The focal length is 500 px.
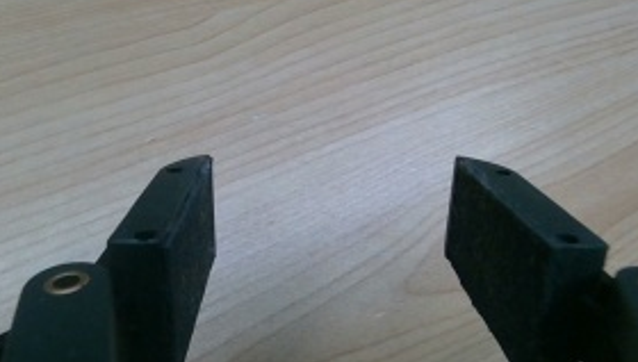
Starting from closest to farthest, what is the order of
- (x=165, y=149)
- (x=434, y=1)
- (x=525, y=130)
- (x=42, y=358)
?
(x=42, y=358)
(x=165, y=149)
(x=525, y=130)
(x=434, y=1)

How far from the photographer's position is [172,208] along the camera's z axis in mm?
81

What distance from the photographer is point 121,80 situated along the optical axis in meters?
0.176

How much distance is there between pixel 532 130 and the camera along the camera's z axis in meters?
0.185

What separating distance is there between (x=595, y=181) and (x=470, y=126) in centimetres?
4.5

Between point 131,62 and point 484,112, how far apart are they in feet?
0.438

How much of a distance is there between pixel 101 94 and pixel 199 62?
1.49 inches

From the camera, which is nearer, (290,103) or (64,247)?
(64,247)

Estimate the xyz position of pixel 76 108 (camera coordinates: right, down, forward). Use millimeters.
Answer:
(-86, -26, 168)

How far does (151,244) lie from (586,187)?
6.10 inches

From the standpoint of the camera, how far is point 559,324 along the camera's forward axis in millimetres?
76

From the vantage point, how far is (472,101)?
0.189 metres

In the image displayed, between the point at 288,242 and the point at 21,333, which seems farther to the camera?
the point at 288,242

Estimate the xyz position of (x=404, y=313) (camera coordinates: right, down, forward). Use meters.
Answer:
(0.024, 0.038, 0.144)

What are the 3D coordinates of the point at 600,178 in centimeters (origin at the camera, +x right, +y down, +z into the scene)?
(9.7, -0.1, 17.7)

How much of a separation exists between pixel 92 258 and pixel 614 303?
0.425 ft

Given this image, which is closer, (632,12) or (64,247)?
(64,247)

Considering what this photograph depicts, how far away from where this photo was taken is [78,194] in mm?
151

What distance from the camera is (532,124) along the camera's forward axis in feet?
0.612

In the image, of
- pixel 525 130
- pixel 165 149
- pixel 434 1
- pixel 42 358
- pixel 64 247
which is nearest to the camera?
pixel 42 358

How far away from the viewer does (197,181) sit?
9.1 cm

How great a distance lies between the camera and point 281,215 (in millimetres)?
156

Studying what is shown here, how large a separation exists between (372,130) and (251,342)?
0.273ft
